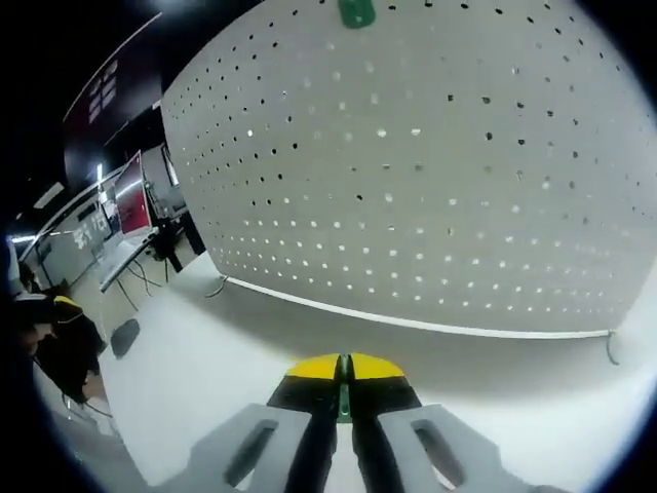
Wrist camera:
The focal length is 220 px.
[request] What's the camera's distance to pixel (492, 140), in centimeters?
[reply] 10.6 centimetres
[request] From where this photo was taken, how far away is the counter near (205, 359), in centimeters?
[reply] 23.0 centimetres
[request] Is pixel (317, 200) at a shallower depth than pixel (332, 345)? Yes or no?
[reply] Yes
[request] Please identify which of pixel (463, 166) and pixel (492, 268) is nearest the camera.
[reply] Pixel (463, 166)
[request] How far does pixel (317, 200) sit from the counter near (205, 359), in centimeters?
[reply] 25.9 centimetres
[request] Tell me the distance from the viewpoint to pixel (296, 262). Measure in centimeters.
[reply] 25.8 centimetres
